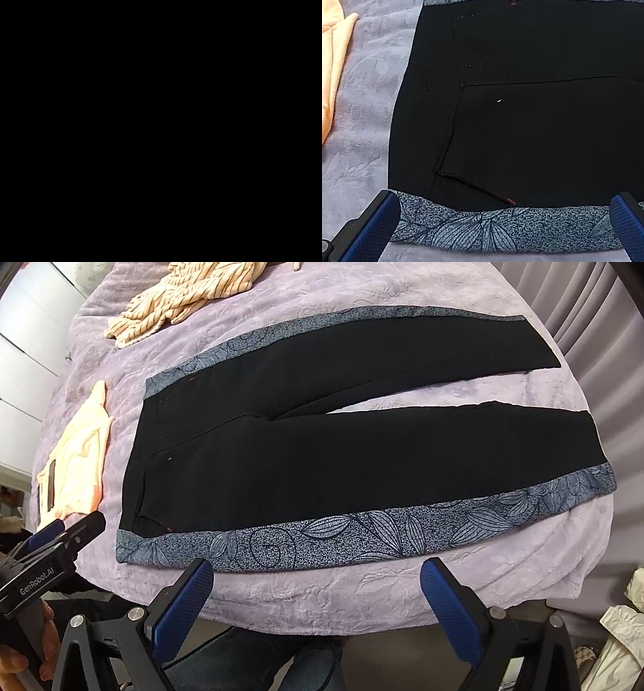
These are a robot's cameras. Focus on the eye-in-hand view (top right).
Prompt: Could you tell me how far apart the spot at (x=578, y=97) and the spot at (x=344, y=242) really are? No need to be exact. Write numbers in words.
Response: twenty-four centimetres

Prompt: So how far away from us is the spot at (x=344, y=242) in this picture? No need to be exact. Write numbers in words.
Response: seven centimetres

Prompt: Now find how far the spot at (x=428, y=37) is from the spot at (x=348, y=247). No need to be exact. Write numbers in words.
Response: twenty-seven centimetres

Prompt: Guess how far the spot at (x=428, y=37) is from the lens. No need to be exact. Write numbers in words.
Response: thirty centimetres

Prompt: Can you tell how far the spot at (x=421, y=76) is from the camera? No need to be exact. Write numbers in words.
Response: twenty-eight centimetres

